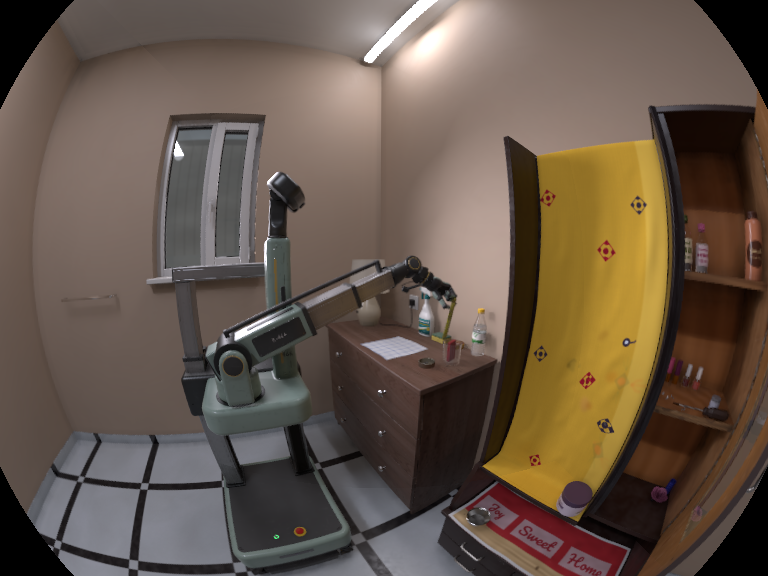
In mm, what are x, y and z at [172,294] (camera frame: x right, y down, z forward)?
(-1276, 39, 1169)

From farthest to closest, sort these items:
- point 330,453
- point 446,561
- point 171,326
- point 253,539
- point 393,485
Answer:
1. point 330,453
2. point 171,326
3. point 393,485
4. point 446,561
5. point 253,539

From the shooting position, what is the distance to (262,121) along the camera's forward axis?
1.38m

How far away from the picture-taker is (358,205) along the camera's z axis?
1747 mm

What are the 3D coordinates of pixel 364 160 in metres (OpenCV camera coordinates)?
(-0.144, -0.944, 1.725)

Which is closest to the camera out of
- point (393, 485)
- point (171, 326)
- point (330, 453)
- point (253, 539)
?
point (253, 539)

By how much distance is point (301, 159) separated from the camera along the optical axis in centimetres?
149.2

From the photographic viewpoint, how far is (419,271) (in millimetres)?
931

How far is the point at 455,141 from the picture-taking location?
1.15m

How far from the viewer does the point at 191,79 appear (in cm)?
95.9

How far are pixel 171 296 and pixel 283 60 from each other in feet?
6.02

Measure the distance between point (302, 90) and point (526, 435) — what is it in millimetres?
2322

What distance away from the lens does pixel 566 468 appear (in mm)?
512

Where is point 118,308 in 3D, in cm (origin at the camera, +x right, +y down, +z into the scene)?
(-164.3, 12.7, 96.0)

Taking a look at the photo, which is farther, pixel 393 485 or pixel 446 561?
pixel 393 485

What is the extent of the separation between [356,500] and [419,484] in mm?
416

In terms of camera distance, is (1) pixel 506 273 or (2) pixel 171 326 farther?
(2) pixel 171 326

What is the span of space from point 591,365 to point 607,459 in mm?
306

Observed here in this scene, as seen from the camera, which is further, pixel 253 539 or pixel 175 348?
pixel 175 348

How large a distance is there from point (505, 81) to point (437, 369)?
4.372ft

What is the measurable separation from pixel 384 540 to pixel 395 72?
9.750 feet

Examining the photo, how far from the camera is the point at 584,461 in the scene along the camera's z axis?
1.536ft

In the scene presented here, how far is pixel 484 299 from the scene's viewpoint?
110.3 cm
